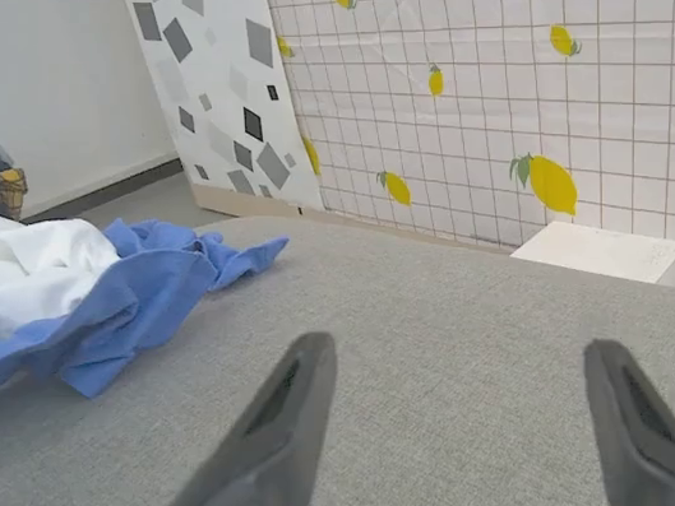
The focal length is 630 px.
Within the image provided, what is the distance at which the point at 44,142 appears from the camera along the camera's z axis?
2.006m

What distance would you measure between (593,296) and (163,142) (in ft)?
6.614

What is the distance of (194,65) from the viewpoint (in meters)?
1.521

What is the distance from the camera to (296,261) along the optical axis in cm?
50.7

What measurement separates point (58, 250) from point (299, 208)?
3.515 feet

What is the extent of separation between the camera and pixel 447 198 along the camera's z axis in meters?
1.130

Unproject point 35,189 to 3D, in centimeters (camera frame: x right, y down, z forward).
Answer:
(-87.6, -18.3, 202.0)

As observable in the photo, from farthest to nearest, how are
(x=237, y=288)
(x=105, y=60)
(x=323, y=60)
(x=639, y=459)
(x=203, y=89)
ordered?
1. (x=105, y=60)
2. (x=203, y=89)
3. (x=323, y=60)
4. (x=237, y=288)
5. (x=639, y=459)

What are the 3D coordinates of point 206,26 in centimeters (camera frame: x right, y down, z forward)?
(-26.8, -47.8, 141.9)

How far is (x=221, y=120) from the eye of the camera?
1542 mm

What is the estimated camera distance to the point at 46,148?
2.016m

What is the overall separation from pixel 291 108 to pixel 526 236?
572 millimetres

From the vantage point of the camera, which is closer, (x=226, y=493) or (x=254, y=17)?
(x=226, y=493)

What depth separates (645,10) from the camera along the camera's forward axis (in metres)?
0.746

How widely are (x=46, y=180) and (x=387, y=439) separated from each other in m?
1.981

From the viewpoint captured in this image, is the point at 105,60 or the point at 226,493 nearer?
the point at 226,493

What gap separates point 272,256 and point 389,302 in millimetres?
122

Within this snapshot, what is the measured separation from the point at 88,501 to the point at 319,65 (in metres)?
1.025

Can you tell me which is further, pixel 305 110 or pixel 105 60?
pixel 105 60

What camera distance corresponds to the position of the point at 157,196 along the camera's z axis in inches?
81.79

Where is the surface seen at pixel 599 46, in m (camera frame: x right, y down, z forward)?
(0.345, -0.274, 0.807)

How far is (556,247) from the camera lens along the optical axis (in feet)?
2.959

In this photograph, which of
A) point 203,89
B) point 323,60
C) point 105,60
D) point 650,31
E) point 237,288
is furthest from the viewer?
point 105,60
